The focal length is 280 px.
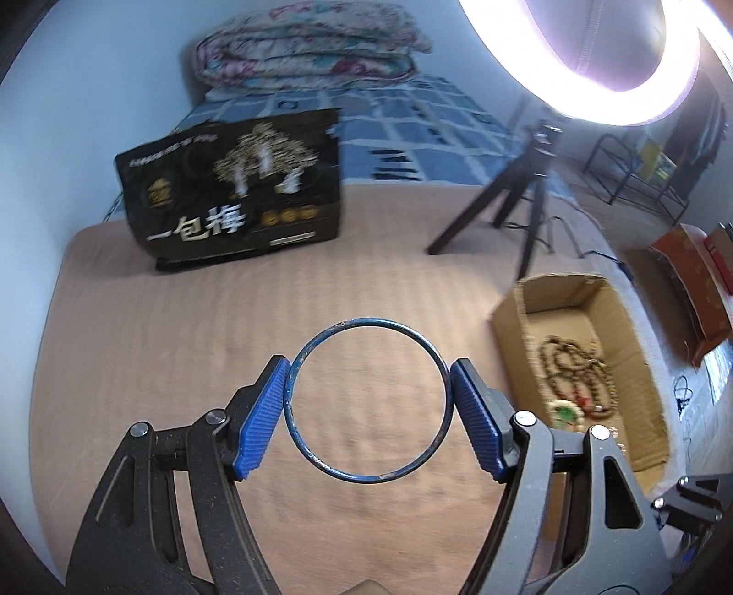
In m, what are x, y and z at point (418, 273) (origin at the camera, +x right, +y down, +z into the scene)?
(0.056, -0.016, 0.311)

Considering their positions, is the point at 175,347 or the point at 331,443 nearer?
the point at 331,443

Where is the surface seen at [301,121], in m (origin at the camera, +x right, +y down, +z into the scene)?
(-0.060, -0.151, 0.218)

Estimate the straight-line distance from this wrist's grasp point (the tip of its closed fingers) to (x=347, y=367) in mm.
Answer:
119

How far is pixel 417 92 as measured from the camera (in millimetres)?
796

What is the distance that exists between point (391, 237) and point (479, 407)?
27.7 cm

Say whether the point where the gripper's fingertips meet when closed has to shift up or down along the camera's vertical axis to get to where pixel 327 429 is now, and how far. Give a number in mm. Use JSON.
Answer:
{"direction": "down", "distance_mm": 81}

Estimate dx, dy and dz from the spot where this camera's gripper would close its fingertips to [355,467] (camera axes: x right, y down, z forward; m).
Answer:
(-0.010, 0.108, 0.062)

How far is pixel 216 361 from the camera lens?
230mm

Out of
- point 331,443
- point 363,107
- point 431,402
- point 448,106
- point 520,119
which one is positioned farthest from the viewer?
point 520,119

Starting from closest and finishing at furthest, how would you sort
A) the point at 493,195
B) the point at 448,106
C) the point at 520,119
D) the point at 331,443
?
the point at 331,443 → the point at 493,195 → the point at 448,106 → the point at 520,119

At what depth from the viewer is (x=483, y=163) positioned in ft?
1.677

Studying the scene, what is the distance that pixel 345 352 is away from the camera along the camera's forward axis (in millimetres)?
250

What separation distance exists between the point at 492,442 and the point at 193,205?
0.295 meters

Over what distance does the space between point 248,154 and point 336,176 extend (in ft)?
0.299

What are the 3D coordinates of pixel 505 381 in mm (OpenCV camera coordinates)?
(135, 91, 243)

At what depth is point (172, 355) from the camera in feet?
0.736

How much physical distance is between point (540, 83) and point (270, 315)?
1.042ft

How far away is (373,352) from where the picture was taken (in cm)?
25.3

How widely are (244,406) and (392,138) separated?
582 millimetres

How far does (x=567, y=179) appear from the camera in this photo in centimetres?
125.0

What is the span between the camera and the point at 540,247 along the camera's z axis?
14.18 inches

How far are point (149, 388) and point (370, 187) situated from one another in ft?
1.242

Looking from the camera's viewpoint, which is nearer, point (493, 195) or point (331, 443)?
point (331, 443)

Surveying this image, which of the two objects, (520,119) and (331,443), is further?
(520,119)

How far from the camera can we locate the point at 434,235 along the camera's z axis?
349mm

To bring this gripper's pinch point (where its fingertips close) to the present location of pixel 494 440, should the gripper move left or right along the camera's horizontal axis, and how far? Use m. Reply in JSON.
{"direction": "right", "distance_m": 0.036}
